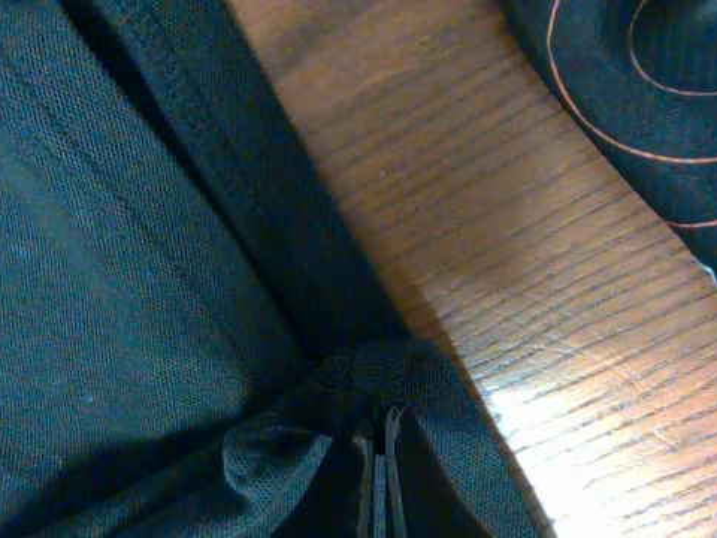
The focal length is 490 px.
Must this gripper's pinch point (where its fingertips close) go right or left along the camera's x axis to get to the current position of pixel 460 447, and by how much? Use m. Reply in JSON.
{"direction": "right", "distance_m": 0.020}

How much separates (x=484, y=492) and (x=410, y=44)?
0.101 meters

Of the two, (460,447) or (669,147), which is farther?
(460,447)

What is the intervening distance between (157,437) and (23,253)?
0.175 ft

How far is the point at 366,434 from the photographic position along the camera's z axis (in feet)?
0.270

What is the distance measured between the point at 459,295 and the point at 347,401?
3.4 centimetres

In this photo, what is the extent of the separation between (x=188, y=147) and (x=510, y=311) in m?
0.079

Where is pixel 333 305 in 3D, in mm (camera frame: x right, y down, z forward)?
(-5, 8, 109)

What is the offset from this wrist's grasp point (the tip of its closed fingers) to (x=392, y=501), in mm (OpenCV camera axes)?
(1, -4, -32)

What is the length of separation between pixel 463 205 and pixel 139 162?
0.070 metres

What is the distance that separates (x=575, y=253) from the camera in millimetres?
103

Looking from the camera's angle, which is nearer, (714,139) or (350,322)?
(714,139)

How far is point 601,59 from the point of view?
8.8 cm

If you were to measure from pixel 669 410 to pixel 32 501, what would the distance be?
0.159m

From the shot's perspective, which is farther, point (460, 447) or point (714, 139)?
point (460, 447)

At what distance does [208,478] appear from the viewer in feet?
0.392

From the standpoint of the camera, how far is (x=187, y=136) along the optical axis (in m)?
0.104

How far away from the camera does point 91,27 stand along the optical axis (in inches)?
3.98

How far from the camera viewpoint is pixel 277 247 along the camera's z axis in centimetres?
10.8

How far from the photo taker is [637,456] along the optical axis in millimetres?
111

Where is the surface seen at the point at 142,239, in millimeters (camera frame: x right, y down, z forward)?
(-47, -6, 108)

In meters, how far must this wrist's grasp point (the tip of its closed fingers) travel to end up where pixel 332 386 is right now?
0.017

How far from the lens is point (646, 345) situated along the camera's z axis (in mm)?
106

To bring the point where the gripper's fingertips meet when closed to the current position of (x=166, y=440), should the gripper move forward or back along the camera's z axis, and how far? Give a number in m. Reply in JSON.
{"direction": "forward", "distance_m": 0.025}

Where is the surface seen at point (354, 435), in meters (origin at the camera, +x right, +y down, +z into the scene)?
(-0.001, 0.028, 0.081)
